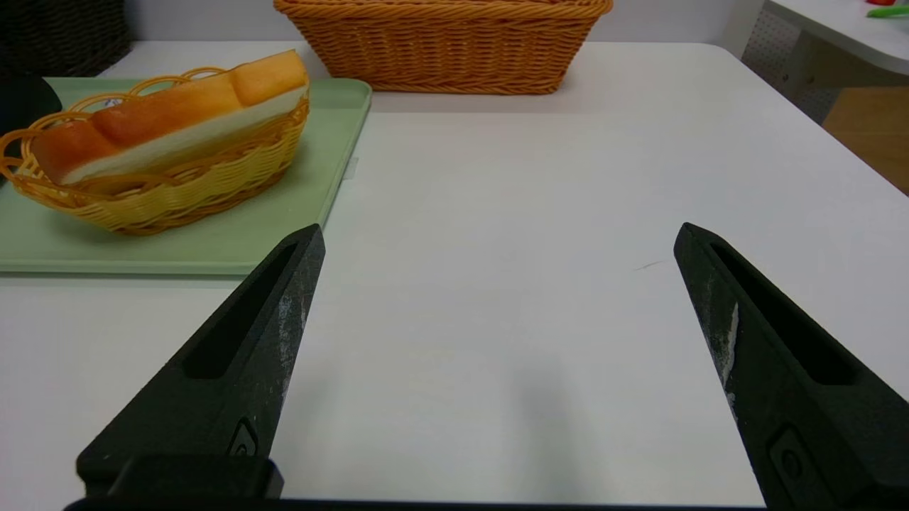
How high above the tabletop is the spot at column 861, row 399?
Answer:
126 millimeters
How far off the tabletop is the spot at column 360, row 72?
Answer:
21 millimeters
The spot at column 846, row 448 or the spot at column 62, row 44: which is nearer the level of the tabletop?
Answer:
the spot at column 62, row 44
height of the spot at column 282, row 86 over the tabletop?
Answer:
86 millimeters
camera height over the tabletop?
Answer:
187 millimeters
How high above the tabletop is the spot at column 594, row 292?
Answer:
0 millimeters
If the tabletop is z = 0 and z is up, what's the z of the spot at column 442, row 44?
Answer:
52 millimeters
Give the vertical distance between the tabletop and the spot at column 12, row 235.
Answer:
0 millimeters
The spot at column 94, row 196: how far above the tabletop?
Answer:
46 millimeters
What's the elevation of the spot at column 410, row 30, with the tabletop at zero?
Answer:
66 millimeters
